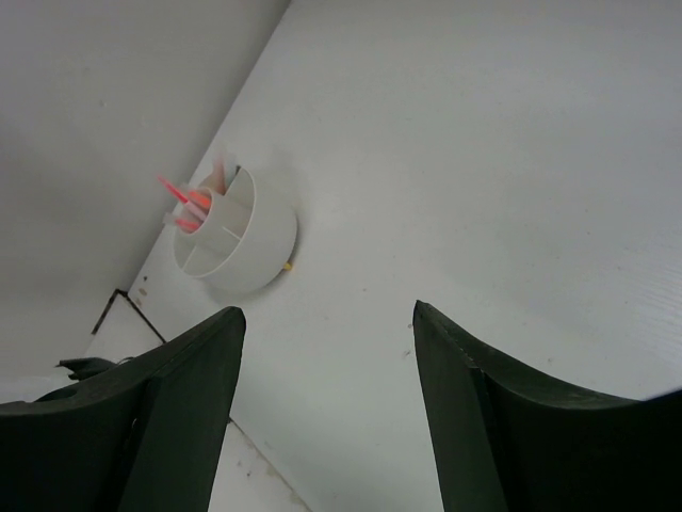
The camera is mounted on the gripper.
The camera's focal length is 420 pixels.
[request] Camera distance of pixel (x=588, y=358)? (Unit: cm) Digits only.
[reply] 31.9
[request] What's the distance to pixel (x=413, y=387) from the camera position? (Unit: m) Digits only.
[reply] 0.391
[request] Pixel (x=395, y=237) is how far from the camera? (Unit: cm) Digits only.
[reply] 45.8
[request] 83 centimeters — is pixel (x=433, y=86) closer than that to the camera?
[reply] Yes
